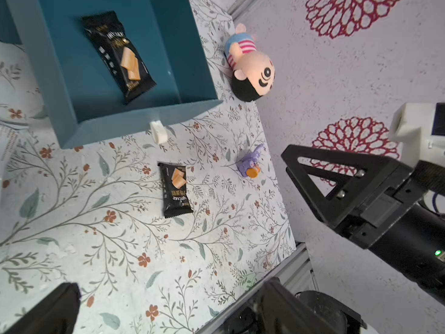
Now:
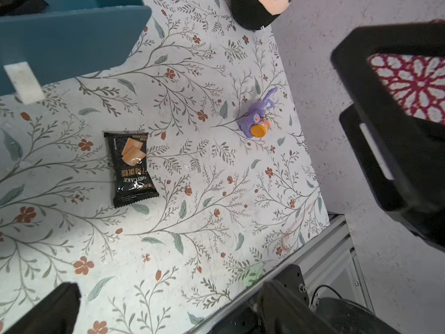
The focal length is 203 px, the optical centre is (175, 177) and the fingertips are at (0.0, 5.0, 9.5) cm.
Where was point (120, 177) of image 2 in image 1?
[170, 196]
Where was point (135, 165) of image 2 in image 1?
[179, 188]
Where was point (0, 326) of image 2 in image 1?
[92, 300]
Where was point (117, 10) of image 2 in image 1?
[208, 101]
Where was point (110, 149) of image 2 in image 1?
[162, 175]
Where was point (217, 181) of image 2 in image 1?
[225, 207]
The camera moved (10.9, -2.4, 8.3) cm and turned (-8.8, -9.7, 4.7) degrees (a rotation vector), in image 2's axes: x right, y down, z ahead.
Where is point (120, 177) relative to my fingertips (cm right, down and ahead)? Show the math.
In image 1: (170, 196)
Lens distortion: small
With the camera's turn undone = (170, 196) rotated by (8.8, 9.7, -4.7) degrees = (205, 164)
Parallax in x = 205 - 120 = 85 px
Pixels from centre = 205 - 175 = 30 px
Depth = (focal length * move right - pixels from centre * move ahead) / parallax = (203 * 10.9 - 30 * 8.3) / 85 = (2212.7 - 249) / 85 = 1963.7 / 85 = 23.1 cm
Right of the camera = (x - centre x) * depth / focal length = (120 - 175) * 23.1 / 203 = -6.3 cm
Down from the camera = (y - centre y) * depth / focal length = (177 - 177) * 23.1 / 203 = 0.0 cm
Offset = (right, down, depth) - fingertips = (-6.3, 0.0, 23.1) - (0.0, 5.0, 9.5) = (-6.3, -5.0, 13.6) cm
Would closing now pinch that exact spot? no
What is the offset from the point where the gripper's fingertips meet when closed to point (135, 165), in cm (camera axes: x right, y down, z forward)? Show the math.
In image 1: (179, 188)
Lens distortion: small
With the camera's turn undone = (179, 188) rotated by (8.8, 9.7, -4.7) degrees = (214, 155)
Parallax in x = 214 - 135 = 79 px
Pixels from centre = 214 - 175 = 39 px
Depth = (focal length * move right - pixels from centre * move ahead) / parallax = (203 * 10.9 - 39 * 8.3) / 79 = (2212.7 - 323.7) / 79 = 1889 / 79 = 23.9 cm
Right of the camera = (x - centre x) * depth / focal length = (135 - 175) * 23.9 / 203 = -4.7 cm
Down from the camera = (y - centre y) * depth / focal length = (165 - 177) * 23.9 / 203 = -1.4 cm
Offset = (right, down, depth) - fingertips = (-4.7, -1.4, 23.9) - (0.0, 5.0, 9.5) = (-4.7, -6.4, 14.4) cm
Would closing now pinch that exact spot? no
